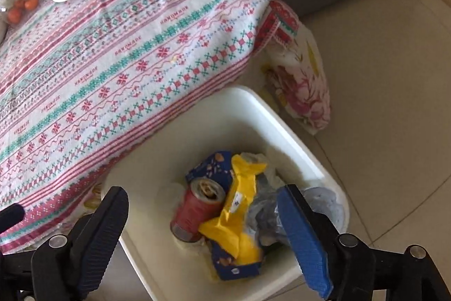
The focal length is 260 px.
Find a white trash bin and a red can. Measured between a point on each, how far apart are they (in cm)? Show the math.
White trash bin: pixel (235, 120), depth: about 35.8 cm
Red can: pixel (204, 197), depth: about 33.6 cm
Gap in the image plane: about 11.1 cm
Depth gap = 35.8 - 33.6 = 2.2 cm
Total distance = sqrt(gap in the image plane^2 + depth gap^2) = sqrt(11.1^2 + 2.2^2) = 11.3 cm
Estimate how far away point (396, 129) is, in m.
0.456
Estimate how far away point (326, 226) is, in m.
0.069
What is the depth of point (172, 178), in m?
0.397
